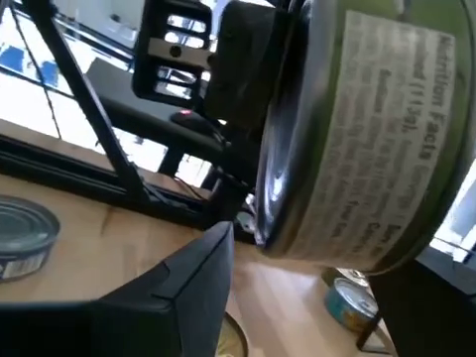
Prompt: Is the gap between the fingertips and the silver-lidded tin near column 4, row 228 smaller than 40 cm?
Response: yes

